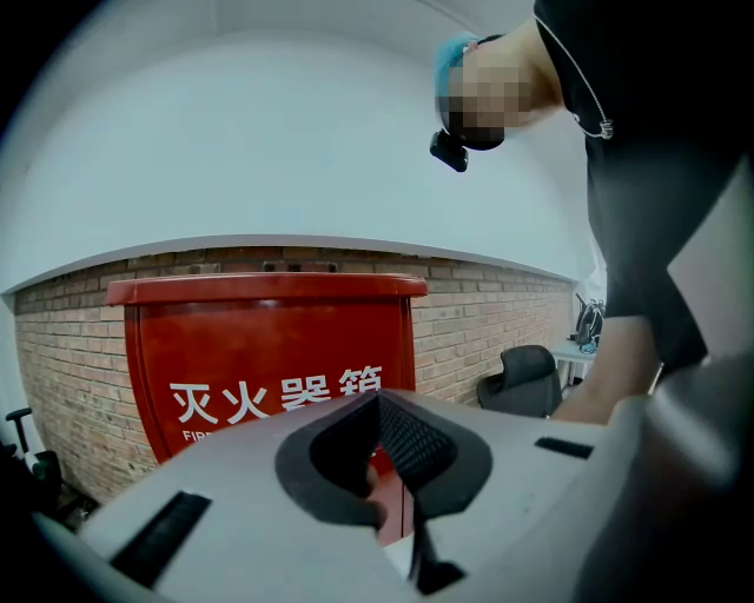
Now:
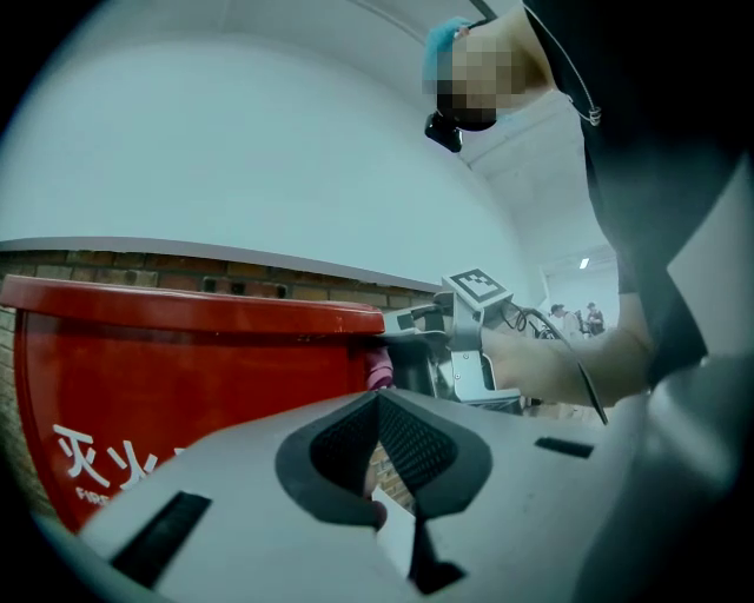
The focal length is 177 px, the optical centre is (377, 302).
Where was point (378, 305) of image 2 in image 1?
[421, 275]
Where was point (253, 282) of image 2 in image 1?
[307, 262]
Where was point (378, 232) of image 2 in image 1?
[417, 207]
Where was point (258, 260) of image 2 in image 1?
[312, 243]
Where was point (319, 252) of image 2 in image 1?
[365, 231]
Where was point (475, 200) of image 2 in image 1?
[514, 164]
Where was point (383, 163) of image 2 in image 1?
[414, 137]
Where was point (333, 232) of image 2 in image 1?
[375, 212]
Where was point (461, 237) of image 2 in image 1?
[500, 205]
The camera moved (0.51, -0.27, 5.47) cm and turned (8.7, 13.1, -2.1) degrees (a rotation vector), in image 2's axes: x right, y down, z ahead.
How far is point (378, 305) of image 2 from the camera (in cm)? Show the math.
Match in image 1: (421, 275)
Lens distortion: small
With the camera's turn undone = (421, 275) rotated by (-8.7, -13.1, 2.1) degrees = (380, 303)
Parallax in x = 380 − 378 = 2 px, too small to triangulate
Depth ≈ 64.7 cm
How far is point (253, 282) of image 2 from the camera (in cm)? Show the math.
Match in image 1: (307, 262)
Lens distortion: too large to triangulate
Depth ≈ 41.8 cm
